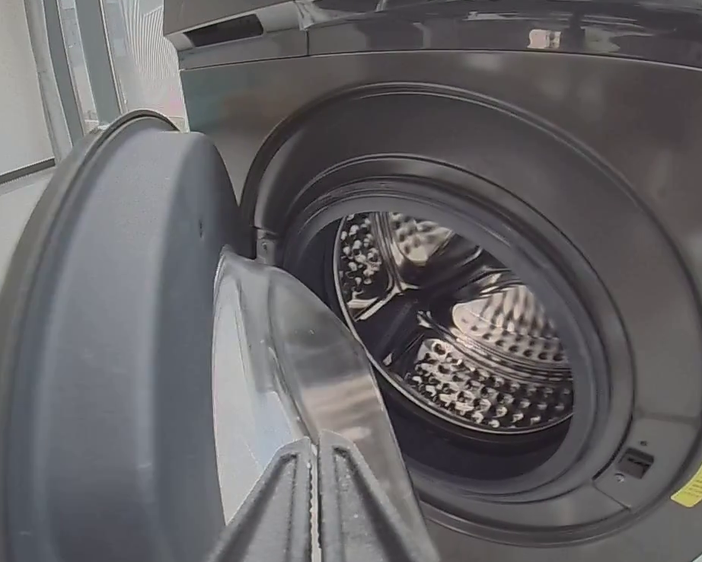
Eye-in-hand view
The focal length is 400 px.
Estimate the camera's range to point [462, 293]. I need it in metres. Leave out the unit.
0.641
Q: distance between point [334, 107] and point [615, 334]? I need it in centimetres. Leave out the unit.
23.6
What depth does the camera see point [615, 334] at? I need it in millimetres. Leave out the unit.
216
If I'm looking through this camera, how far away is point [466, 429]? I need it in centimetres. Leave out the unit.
43.9
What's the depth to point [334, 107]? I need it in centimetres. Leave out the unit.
26.3
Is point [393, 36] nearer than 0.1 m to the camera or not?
No.
